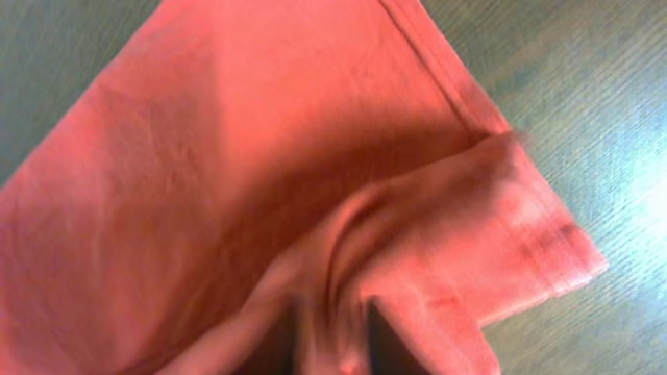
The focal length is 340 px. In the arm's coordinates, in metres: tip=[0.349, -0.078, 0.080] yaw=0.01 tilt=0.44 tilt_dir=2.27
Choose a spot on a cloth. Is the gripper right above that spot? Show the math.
Cloth: at (281, 163)
Where the gripper would land: (378, 236)
Gap right in the image ≈ -0.054 m
Gap up in the image ≈ 0.039 m
Image right, in the arm's axes = (cos(yaw), sin(yaw)) = (cos(0.01), sin(0.01)) = (1.000, 0.010)
Image up, in the arm's axes = (-sin(yaw), cos(yaw)) = (-0.010, 1.000)
Move = gap right × image right + gap up × image up = -0.054 × (1.000, 0.010) + 0.039 × (-0.010, 1.000) = (-0.054, 0.038) m
Target = tip + move = (0.349, -0.078) + (-0.054, 0.038) = (0.295, -0.040) m
Distance to move = √((-0.054)² + 0.038²) = 0.066 m
Lined up (within 0.02 m)? 0.066 ≥ 0.02, so no
